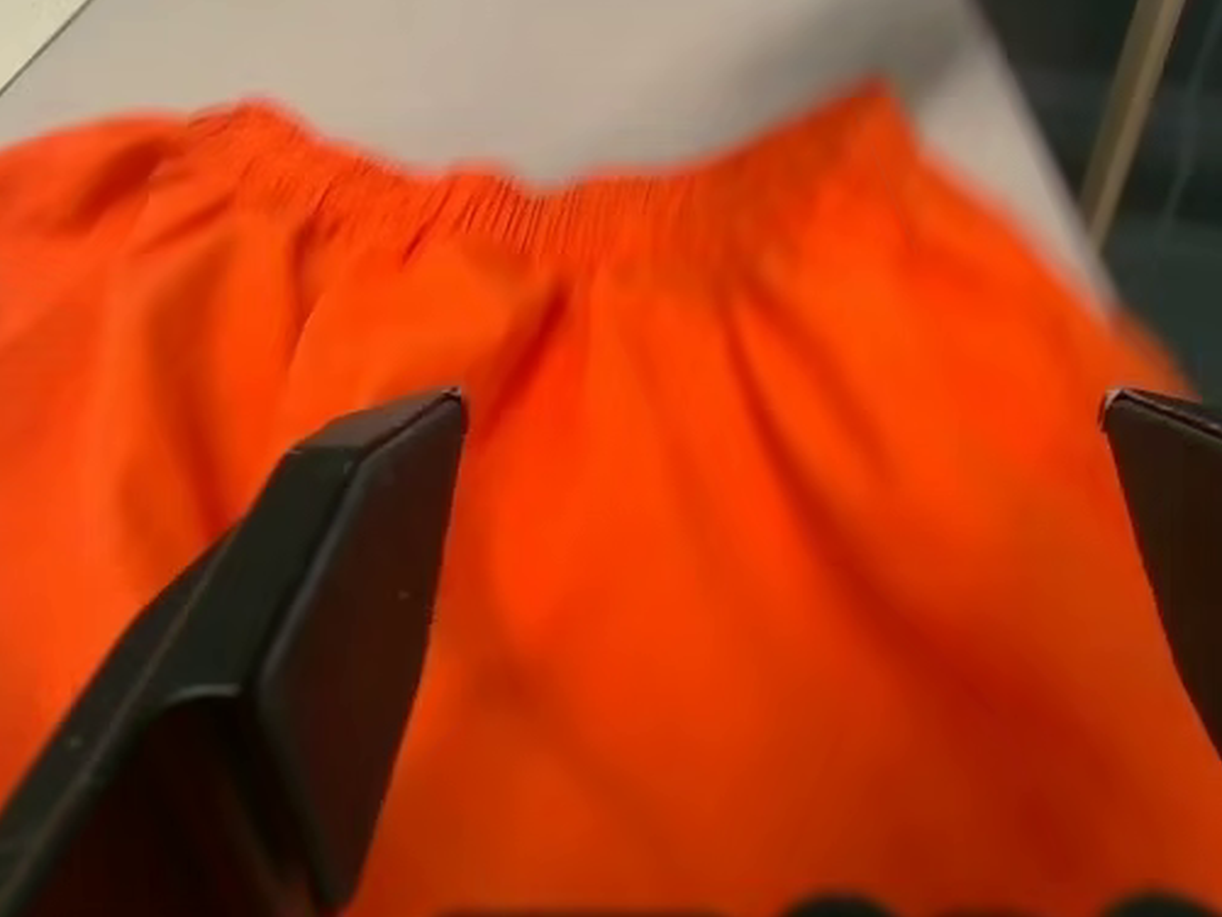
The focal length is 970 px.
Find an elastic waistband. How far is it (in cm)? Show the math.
Position in the image: (708, 210)
Edges: (231, 190), (916, 168)
Size in the image = sqrt((916 - 231)**2 + (190 - 168)**2) = 685 px
Physical size ~ 19.0 cm
Distance from the camera = focal length * physical size / size in the image = 970 * 19.0 / 685 = 26.9 cm
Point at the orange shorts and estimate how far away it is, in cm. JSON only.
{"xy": [796, 615], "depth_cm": 18.0}
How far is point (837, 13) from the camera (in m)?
0.378
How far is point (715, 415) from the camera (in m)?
0.212
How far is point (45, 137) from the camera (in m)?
0.272
